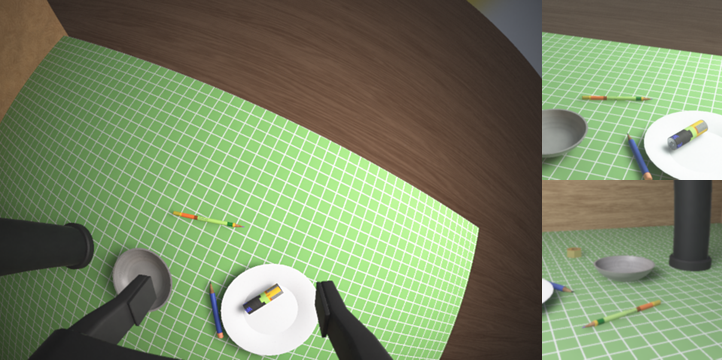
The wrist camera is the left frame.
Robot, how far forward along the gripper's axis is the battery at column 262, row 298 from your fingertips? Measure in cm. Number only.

22.0

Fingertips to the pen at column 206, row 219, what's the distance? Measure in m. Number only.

0.302

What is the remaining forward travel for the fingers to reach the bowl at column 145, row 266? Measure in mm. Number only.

232

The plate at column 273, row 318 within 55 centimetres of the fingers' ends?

yes

